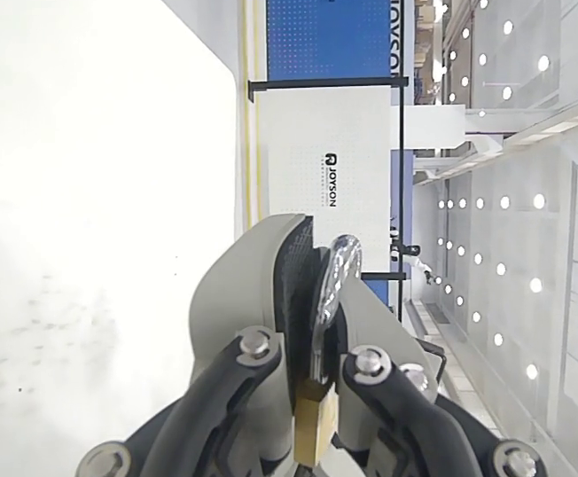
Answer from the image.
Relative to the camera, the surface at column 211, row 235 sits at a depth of 59.7 cm.
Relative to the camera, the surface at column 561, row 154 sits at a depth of 608.0 cm.
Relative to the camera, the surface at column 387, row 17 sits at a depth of 310.3 cm.
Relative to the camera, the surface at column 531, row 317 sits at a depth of 684.3 cm.
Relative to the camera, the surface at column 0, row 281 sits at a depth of 25.2 cm.
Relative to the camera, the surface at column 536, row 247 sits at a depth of 667.7 cm.
